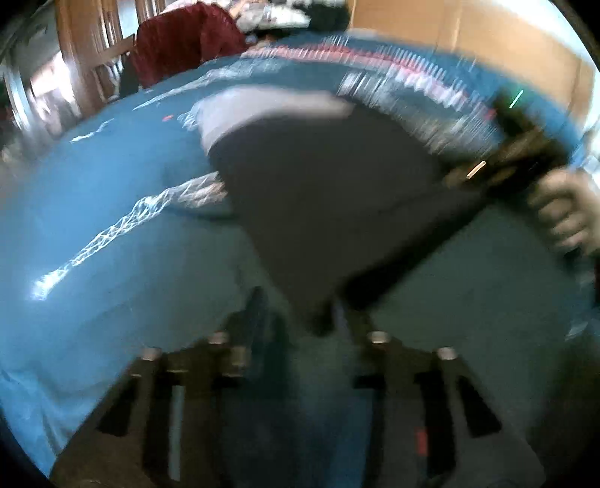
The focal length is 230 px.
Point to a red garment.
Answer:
(180, 41)

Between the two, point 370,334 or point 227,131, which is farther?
point 227,131

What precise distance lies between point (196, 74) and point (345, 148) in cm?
90.4

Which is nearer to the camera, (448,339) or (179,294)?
(448,339)

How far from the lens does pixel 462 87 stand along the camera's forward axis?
41.3 cm

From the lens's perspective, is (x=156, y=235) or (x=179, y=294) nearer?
(x=179, y=294)

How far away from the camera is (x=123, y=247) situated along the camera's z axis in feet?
0.61

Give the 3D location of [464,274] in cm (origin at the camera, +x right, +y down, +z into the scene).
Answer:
(14.3, 3.1, 15.7)

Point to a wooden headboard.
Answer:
[425,24]

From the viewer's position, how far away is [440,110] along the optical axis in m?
0.35

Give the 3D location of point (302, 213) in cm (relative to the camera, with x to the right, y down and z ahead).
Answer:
(0.5, -2.0, 17.5)

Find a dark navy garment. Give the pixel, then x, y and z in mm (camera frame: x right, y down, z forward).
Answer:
(319,195), at (18, -35, 183)

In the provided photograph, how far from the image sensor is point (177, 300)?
15.6 cm

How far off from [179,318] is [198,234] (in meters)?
0.08

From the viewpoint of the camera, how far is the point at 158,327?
14.1 centimetres

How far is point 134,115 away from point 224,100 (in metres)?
0.39

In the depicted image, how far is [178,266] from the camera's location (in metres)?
0.17

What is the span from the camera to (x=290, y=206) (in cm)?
18.0

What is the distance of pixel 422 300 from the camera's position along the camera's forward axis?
148mm

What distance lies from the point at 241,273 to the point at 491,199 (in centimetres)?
30.0

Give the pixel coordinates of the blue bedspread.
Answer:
(113,263)
